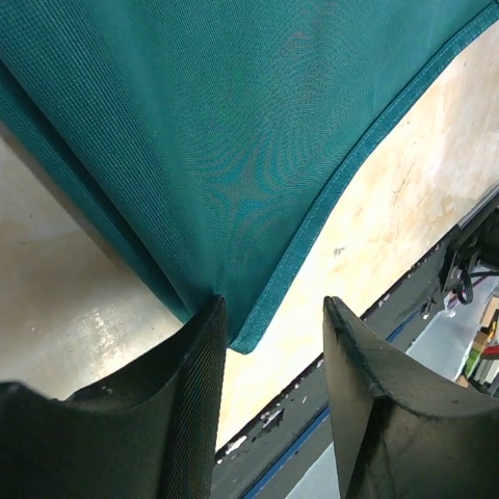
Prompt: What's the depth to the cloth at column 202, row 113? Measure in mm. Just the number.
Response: 125

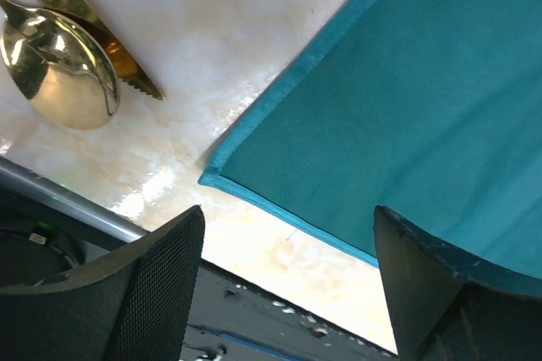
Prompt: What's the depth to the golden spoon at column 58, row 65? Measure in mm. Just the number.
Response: 126

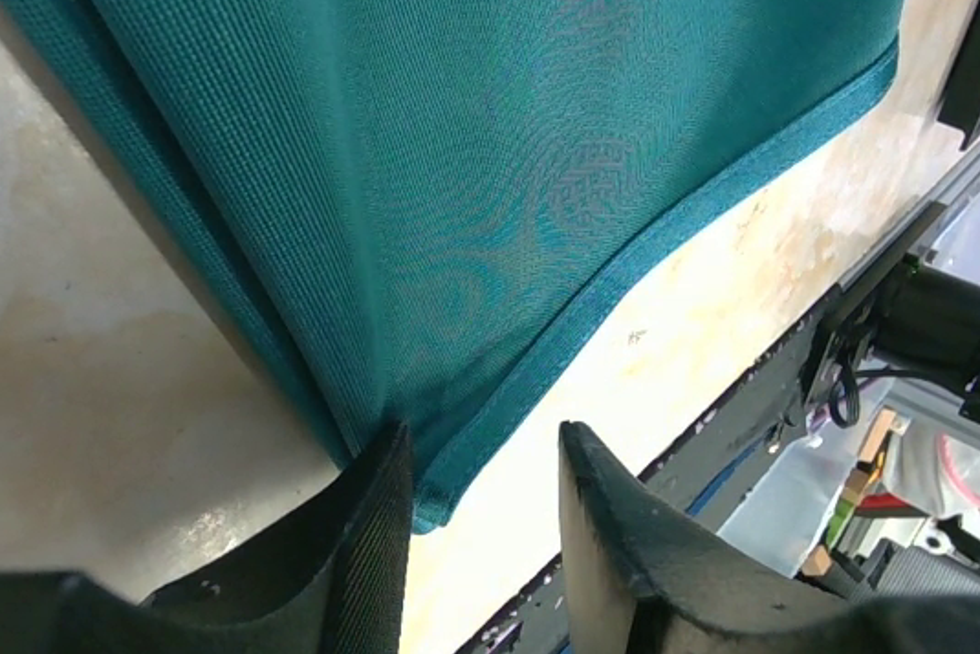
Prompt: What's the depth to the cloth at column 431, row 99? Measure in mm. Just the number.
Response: 117

